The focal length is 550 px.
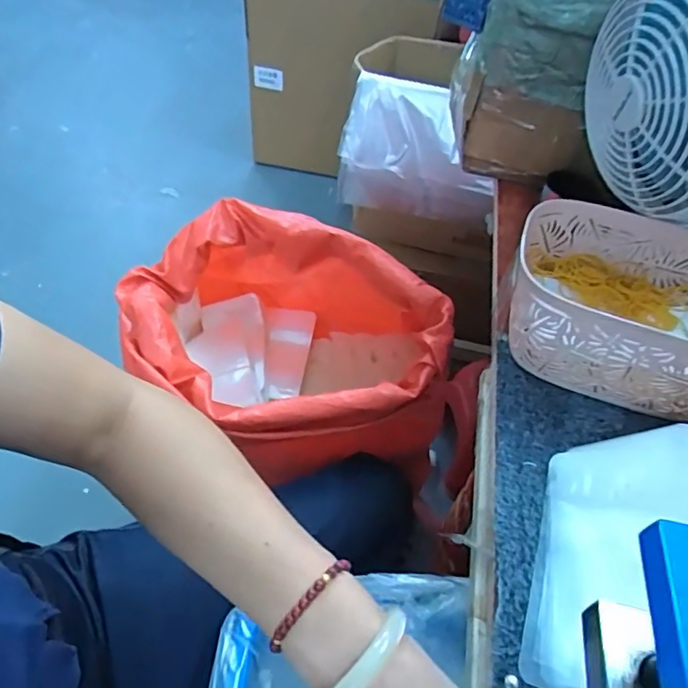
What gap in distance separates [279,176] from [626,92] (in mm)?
1403

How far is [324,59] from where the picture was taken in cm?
155.0

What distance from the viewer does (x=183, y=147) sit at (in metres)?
1.907

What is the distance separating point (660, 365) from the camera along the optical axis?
451 mm

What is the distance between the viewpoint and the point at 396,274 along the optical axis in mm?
650

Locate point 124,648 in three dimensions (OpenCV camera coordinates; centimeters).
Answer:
(-20.5, 28.4, 51.3)

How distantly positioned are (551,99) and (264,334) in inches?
20.14

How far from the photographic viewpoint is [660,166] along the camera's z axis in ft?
1.564

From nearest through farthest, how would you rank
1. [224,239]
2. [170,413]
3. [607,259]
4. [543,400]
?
[170,413] < [543,400] < [607,259] < [224,239]

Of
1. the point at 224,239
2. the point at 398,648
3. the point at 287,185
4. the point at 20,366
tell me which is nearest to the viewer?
the point at 398,648

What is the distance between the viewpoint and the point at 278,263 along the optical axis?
2.543ft

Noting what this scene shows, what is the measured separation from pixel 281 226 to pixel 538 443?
41.1 cm

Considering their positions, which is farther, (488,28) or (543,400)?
(488,28)

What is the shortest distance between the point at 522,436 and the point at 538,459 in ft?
0.078

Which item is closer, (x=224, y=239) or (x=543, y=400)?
(x=543, y=400)

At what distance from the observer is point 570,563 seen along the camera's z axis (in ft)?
1.343

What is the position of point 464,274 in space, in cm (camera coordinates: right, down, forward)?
(28.9, -16.7, 132.6)

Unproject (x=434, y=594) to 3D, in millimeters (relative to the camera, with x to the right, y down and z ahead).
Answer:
(82, 226, 498)

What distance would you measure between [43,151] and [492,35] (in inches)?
67.73

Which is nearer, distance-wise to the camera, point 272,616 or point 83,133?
point 272,616

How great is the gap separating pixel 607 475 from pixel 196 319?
64.2 centimetres

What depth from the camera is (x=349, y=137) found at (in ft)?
3.842

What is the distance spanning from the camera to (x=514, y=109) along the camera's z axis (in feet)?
2.187
